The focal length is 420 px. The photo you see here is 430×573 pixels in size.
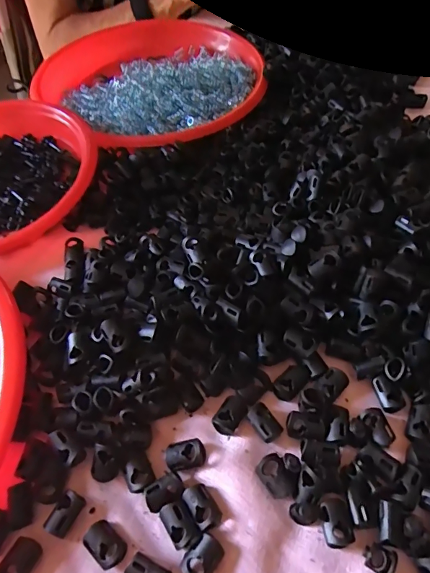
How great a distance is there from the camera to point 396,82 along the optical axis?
0.419 meters

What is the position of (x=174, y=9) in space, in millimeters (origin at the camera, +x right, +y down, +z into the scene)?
(-50, -344, 521)

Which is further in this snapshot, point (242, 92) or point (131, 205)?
point (242, 92)

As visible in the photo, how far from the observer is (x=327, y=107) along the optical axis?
0.377 m

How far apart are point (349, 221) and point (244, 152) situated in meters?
0.122

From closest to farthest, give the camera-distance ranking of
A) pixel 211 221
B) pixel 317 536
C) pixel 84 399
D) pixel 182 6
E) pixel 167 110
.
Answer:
pixel 317 536 → pixel 84 399 → pixel 211 221 → pixel 167 110 → pixel 182 6

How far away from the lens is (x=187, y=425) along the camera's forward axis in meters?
0.236

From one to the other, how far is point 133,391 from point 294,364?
0.097 m

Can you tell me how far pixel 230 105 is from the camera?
0.385 m

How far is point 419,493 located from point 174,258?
0.190 metres

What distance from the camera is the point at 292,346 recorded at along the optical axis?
247 mm

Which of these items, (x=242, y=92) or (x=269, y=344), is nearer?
(x=269, y=344)

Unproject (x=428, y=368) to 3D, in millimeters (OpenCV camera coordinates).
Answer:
(123, 47, 242)

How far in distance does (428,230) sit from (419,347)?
8.1cm

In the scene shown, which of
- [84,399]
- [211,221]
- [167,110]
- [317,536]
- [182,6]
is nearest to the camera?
[317,536]

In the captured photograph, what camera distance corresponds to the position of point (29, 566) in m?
0.197

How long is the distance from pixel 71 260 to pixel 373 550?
247mm

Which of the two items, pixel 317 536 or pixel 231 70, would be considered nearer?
pixel 317 536

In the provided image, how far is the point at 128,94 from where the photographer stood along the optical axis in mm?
390

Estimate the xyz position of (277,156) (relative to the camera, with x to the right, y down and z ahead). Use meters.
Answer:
(0.052, -0.108, 0.347)

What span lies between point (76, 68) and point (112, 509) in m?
0.416

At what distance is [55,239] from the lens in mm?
325

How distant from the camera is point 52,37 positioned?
1.903ft
